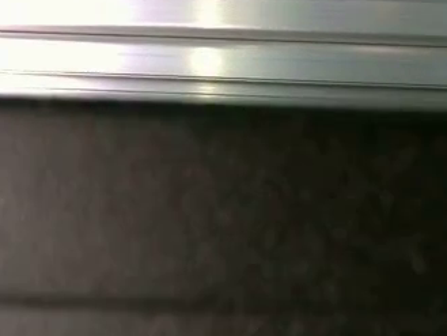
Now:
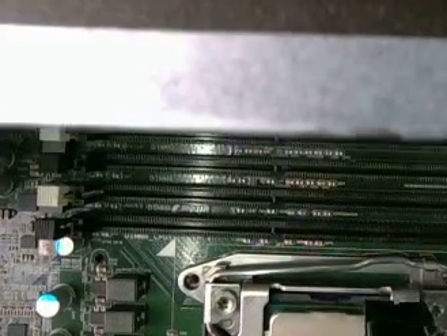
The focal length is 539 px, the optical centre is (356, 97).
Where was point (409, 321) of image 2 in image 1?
out of view
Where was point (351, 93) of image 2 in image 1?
out of view
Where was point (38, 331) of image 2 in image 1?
out of view
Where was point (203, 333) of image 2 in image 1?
out of view
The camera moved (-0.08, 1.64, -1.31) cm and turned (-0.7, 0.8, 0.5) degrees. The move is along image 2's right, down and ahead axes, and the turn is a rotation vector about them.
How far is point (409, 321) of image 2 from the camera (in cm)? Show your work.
In image 1: out of view, so can't triangulate
Depth ≈ 13.4 cm
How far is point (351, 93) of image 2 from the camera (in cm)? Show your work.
In image 1: out of view, so can't triangulate
Depth ≈ 3.6 cm
